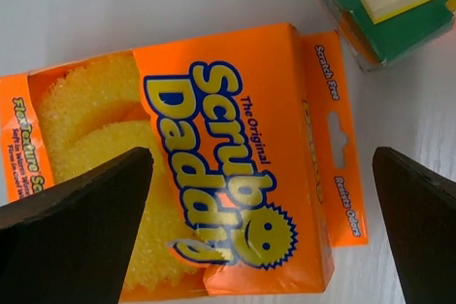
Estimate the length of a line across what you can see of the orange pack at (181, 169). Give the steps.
Actual size: about 10.1 cm
Endpoints: (163, 44), (200, 295)
Size in pixels = sqrt((200 - 163)^2 + (295 - 44)^2) = 254 px
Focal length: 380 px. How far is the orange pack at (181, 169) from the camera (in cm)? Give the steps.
Distance = focal length * actual size / size in pixels = 380 * 10.1 / 254 = 15.1 cm
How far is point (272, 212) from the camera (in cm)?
14.4
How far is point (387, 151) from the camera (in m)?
0.139
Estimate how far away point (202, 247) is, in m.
0.150
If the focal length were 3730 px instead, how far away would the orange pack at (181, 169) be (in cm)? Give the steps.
Distance = focal length * actual size / size in pixels = 3730 * 10.1 / 254 = 148.3 cm
